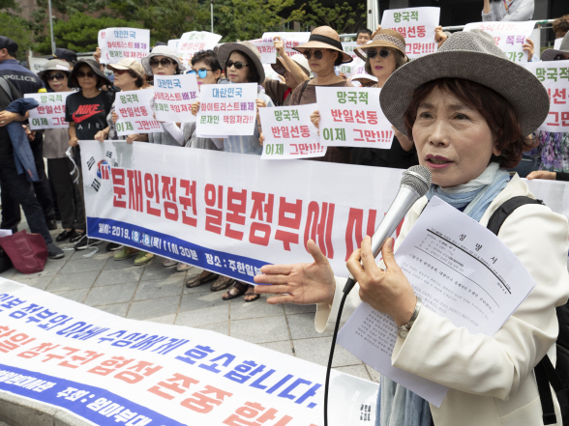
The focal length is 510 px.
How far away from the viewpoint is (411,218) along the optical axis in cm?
165

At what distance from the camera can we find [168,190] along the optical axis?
5425 mm

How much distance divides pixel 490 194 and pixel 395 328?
19.0 inches

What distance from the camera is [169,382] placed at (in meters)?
3.12

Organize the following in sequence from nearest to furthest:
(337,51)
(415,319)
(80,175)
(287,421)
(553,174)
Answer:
(415,319)
(287,421)
(553,174)
(337,51)
(80,175)

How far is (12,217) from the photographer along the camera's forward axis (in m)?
7.04

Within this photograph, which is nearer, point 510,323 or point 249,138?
point 510,323

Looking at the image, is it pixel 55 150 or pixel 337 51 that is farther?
pixel 55 150

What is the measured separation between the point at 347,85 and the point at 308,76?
1.19 m

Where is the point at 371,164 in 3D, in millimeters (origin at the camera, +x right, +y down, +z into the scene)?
(702, -392, 4130)

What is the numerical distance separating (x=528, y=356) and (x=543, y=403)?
21 centimetres

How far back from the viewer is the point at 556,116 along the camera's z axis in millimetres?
3528

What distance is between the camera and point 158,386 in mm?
3069

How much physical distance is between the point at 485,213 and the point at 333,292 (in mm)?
519

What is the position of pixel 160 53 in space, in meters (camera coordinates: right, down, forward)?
(-1.51, -1.94, 6.22)

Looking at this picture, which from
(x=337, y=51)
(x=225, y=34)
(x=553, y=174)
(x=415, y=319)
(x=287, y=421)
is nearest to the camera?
(x=415, y=319)

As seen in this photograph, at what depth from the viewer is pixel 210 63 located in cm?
558

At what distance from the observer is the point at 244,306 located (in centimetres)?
464

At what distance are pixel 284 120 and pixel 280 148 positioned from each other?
0.80 feet

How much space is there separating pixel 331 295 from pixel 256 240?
9.87 feet

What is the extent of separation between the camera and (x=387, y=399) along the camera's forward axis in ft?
5.29

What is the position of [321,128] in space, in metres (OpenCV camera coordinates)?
(0.31, -0.69, 4.19)

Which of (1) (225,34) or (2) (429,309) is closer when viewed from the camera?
(2) (429,309)
